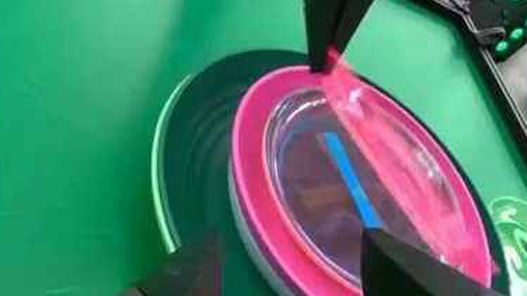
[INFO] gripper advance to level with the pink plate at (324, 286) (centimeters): 9.5
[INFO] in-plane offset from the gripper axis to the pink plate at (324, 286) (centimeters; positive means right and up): (2.6, -7.0)
